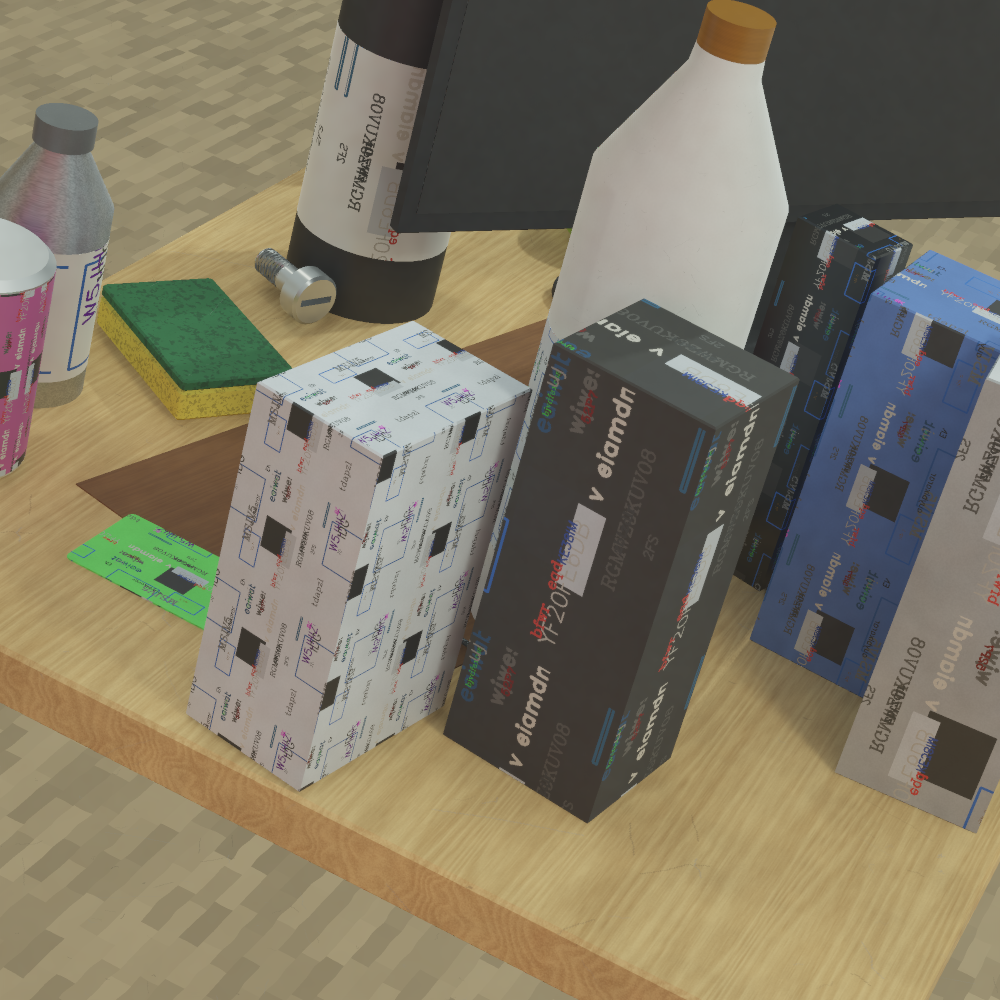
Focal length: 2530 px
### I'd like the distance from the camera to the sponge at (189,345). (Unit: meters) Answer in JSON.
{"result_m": 1.30}

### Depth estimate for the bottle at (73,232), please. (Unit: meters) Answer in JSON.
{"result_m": 1.21}

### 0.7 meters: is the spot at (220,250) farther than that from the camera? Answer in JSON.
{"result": true}

